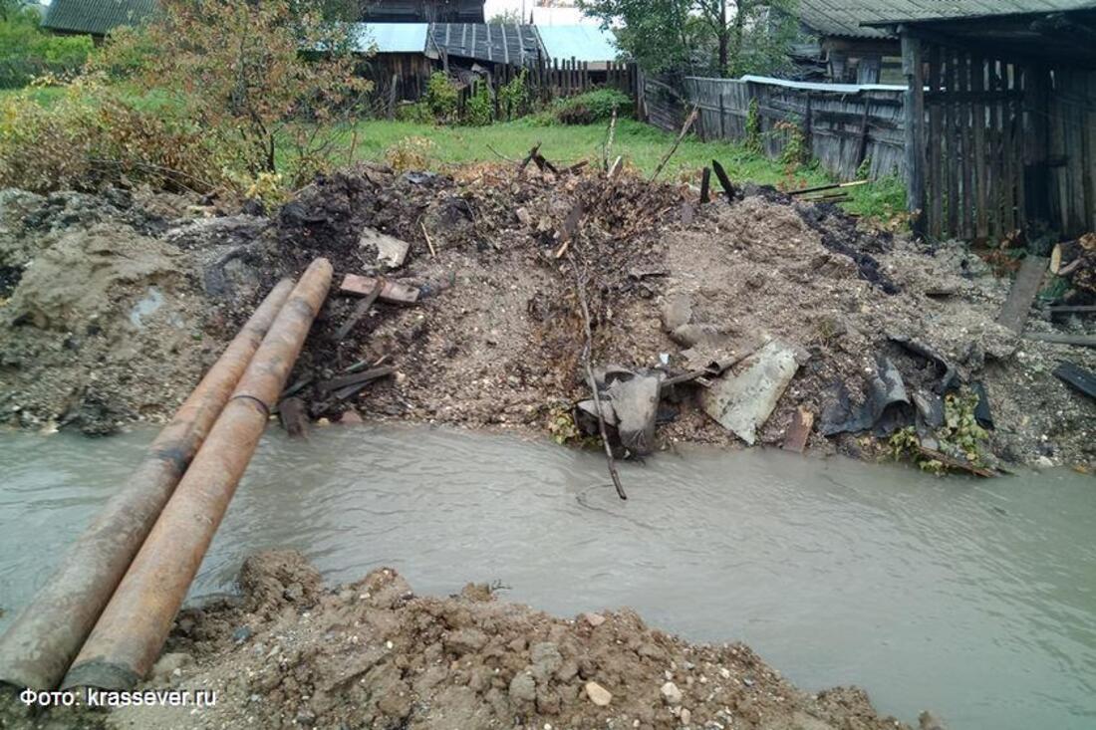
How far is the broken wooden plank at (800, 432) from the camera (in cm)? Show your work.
Endpoints: (806, 408), (791, 451)
True span ~ 36.7 cm
Span in the image = sqrt((806 - 791)**2 + (451 - 408)**2) = 46 px
Focal length ~ 780 px
Distance from the camera = focal length * true span / span in the image = 780 * 36.7 / 46 = 622.3 cm
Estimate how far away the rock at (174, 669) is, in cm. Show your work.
Endpoints: (153, 683), (188, 653)
True span ~ 18.6 cm
Span in the image = sqrt((188 - 153)**2 + (683 - 653)**2) = 46 px
Distance from the camera = focal length * true span / span in the image = 780 * 18.6 / 46 = 315.4 cm
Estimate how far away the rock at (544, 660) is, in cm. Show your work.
Endpoints: (546, 641), (546, 680)
True span ~ 16.3 cm
Span in the image = 680 - 641 = 39 px
Distance from the camera = focal length * true span / span in the image = 780 * 16.3 / 39 = 326.0 cm
